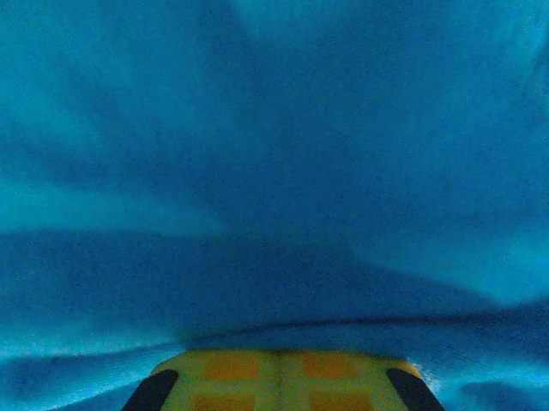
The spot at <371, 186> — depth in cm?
7.1

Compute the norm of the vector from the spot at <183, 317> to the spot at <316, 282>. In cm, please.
3.5

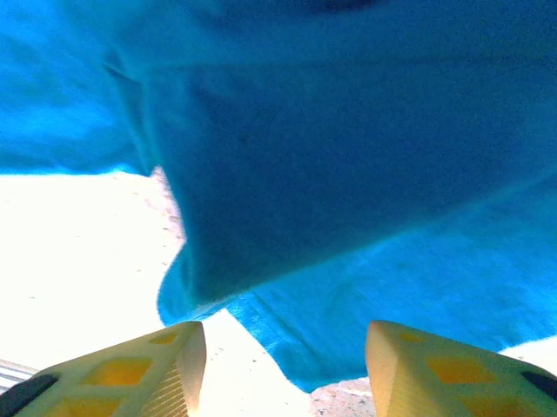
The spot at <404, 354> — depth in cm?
7.1

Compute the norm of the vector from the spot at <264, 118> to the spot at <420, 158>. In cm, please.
4.6

